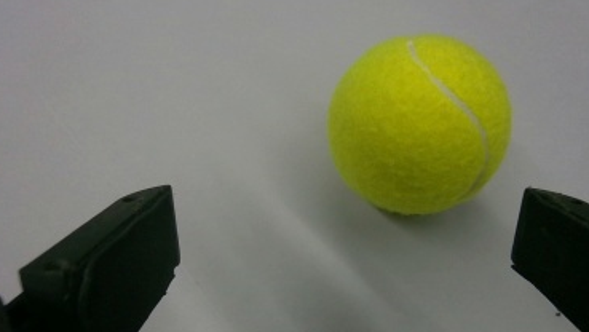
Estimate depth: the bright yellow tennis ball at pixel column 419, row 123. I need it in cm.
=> About 10.2cm.
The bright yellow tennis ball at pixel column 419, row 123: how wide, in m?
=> About 0.060m, judging by the image.
